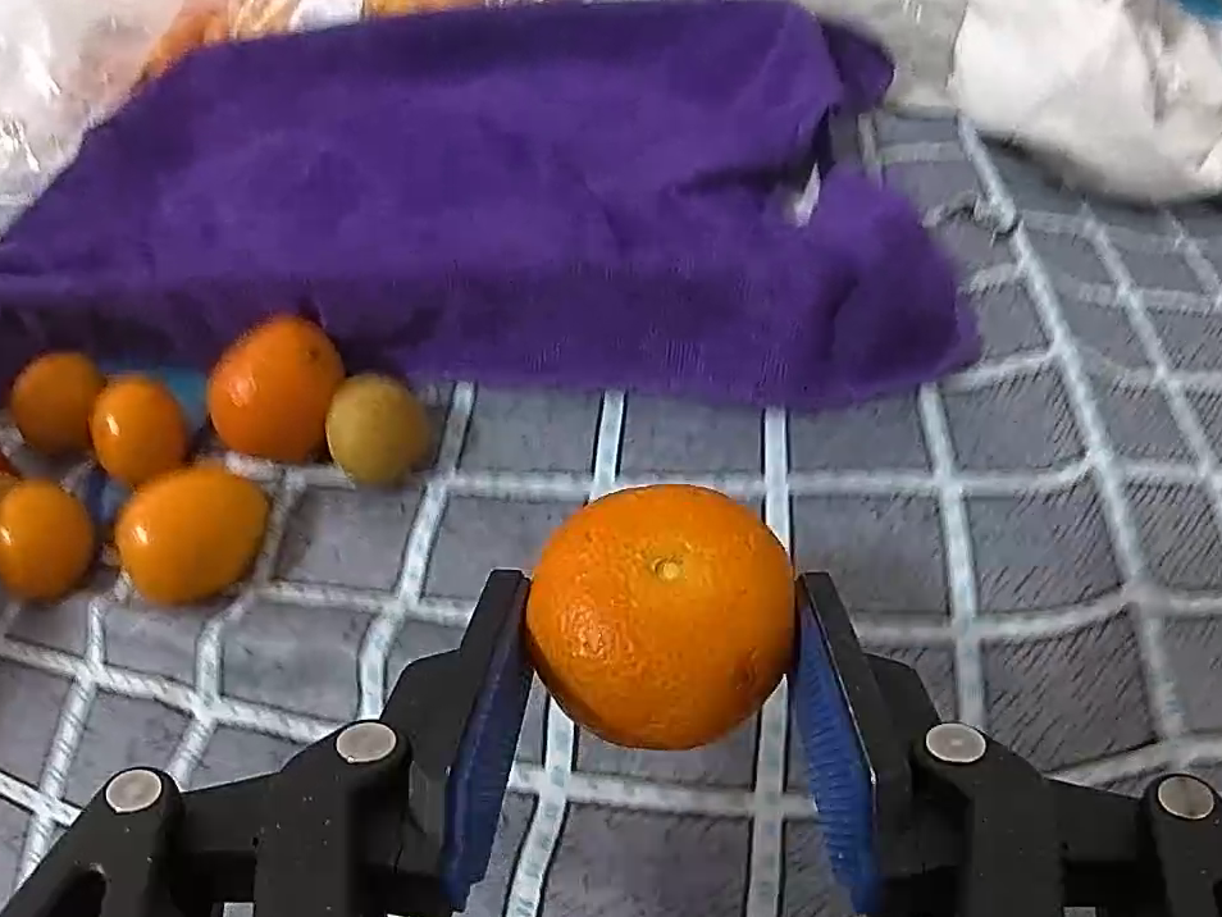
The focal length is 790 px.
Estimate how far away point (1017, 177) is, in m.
0.278
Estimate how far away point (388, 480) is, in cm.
19.3
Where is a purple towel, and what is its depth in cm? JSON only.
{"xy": [491, 194], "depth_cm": 28.0}
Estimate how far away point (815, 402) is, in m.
0.205
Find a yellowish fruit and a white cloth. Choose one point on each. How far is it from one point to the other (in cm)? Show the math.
Yellowish fruit: pixel (377, 430), depth ≈ 18.8 cm
White cloth: pixel (1081, 62), depth ≈ 24.4 cm
Gap across the image ≈ 26.2 cm
Depth gap = 24.4 − 18.8 = 5.6 cm
Total distance = √(gap across the image² + depth gap²) = √(26.2² + 5.6²) = 26.8 cm
